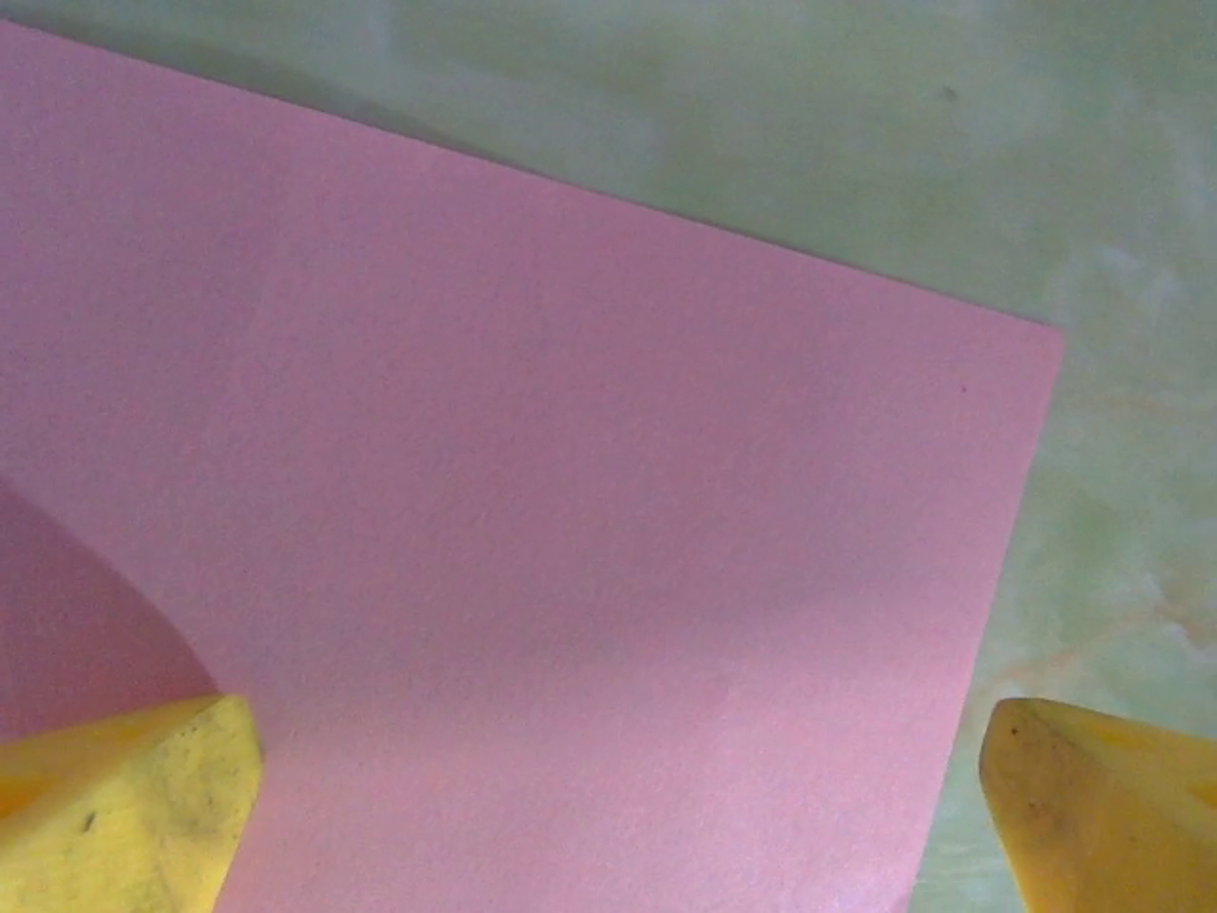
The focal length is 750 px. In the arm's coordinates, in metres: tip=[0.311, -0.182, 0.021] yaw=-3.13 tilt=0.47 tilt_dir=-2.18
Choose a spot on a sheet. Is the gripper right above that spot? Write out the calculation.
Sheet: at (533, 514)
Where the gripper would land: (598, 660)
Offset right in the image ≈ -0.010 m
Offset up in the image ≈ 0.022 m
Image right, in the arm's axes = (cos(yaw), sin(yaw)) = (cos(-3.13), sin(-3.13)) = (-1.000, -0.012)
Image up, in the arm's axes = (-sin(yaw), cos(yaw)) = (0.012, -1.000)
Move = offset right × image right + offset up × image up = -0.010 × (-1.000, -0.012) + 0.022 × (0.012, -1.000) = (0.010, -0.022) m
New position = tip + move = (0.311, -0.182) + (0.010, -0.022) = (0.321, -0.204) m
Distance to move = √(0.010² + (-0.022)²) = 0.024 m
Lined up (within 0.02 m)? 0.024 ≥ 0.02, so no
